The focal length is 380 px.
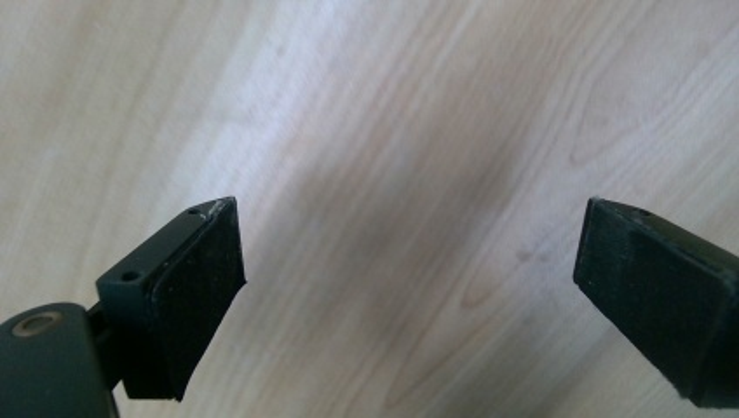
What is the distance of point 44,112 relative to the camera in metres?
0.122

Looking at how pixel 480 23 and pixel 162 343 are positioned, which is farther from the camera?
pixel 480 23

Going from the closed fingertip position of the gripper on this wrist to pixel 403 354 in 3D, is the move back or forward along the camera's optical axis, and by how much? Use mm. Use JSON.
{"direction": "forward", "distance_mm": 27}

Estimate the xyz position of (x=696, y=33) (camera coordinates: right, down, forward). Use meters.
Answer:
(0.093, -0.050, 0.107)

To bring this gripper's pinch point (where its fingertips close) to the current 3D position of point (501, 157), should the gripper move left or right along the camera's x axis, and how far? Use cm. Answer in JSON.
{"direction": "right", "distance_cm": 3.1}

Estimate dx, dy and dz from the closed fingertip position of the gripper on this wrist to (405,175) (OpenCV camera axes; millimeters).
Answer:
(2, -13, 10)

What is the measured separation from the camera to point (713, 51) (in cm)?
10.8

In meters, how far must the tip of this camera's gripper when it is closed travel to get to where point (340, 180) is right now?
0.025

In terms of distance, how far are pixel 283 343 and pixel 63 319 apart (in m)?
0.088

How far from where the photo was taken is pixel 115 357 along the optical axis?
0.205ft

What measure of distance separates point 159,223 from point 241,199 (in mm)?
31

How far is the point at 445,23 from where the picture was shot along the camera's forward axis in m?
0.110

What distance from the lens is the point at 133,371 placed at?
64 millimetres

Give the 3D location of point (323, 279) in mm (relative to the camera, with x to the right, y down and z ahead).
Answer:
(-16, 25, 133)

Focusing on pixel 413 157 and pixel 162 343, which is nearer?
pixel 162 343

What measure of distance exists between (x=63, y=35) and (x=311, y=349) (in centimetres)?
13.0

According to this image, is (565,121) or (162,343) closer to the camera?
(162,343)

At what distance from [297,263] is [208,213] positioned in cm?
5.2

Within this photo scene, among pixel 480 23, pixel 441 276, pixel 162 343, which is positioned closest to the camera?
pixel 162 343

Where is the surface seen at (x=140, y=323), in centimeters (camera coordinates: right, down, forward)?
(-3.7, 1.9, 6.1)

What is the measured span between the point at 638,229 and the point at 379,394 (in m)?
0.108

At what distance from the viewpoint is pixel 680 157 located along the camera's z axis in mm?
117

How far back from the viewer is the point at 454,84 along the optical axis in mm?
114

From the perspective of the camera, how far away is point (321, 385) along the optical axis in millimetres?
144

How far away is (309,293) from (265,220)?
0.030 m

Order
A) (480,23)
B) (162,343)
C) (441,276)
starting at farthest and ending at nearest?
1. (441,276)
2. (480,23)
3. (162,343)

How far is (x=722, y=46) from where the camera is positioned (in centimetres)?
10.8
